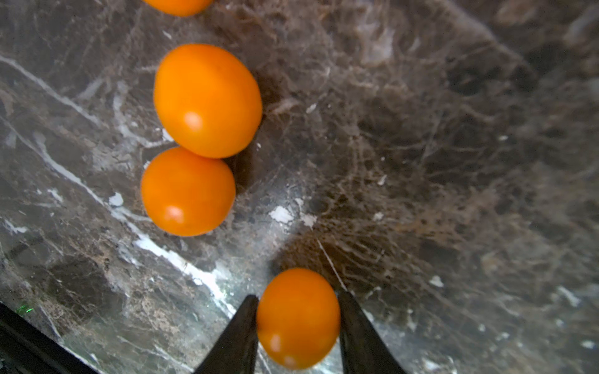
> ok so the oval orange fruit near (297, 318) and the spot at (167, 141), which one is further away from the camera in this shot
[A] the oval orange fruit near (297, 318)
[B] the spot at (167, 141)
[B]
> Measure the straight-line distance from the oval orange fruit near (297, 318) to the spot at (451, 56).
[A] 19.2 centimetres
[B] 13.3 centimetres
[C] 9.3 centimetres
[C]
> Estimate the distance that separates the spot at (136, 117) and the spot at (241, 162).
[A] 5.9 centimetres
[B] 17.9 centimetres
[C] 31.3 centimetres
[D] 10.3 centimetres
[A]
